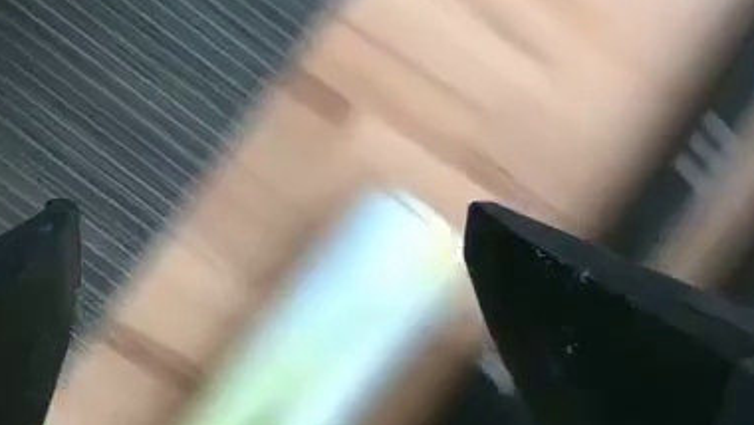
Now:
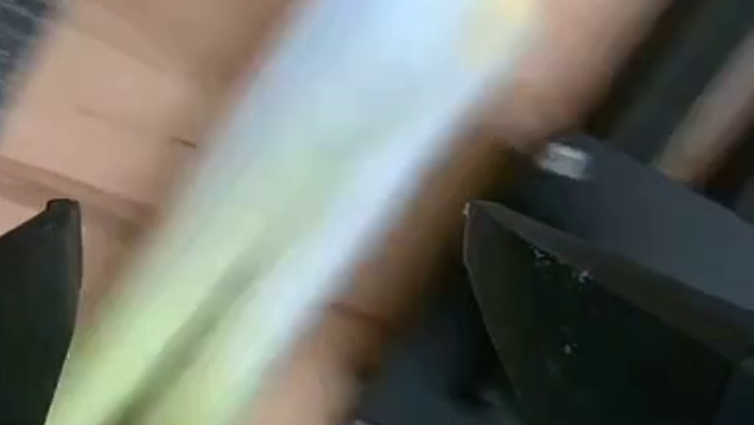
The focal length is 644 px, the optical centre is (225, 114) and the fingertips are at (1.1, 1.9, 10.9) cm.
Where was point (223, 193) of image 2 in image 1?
[256, 360]
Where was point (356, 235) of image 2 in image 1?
[341, 402]
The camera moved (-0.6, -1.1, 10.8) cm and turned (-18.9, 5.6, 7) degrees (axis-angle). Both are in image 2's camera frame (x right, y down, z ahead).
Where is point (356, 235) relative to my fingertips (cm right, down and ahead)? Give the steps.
In image 1: (341, 402)
Lens distortion: small
Without the rotation = (341, 402) rotated by (18.9, -5.6, -7) degrees = (289, 160)
Parallax in y = 160 - 235 = -75 px
Pixels from centre = 160 - 114 = 46 px
Depth = (focal length × move down - pixels from centre × move ahead) / parallax = (644 × (-1.1) - 46 × 10.8) / (-75) = (-708.4 - 496.8) / (-75) = -1205.2 / (-75) = 16.1 cm
Right of the camera = (x - centre x) × depth / focal length = (356 - 225) × 16.1 / 644 = 3.3 cm
Down from the camera = (y - centre y) × depth / focal length = (235 - 114) × 16.1 / 644 = 3.0 cm
Offset = (right, down, depth) - fingertips = (3.3, 3.0, 16.1) - (1.1, 1.9, 10.9) = (2.2, 1.1, 5.2) cm
Between the fingers? no
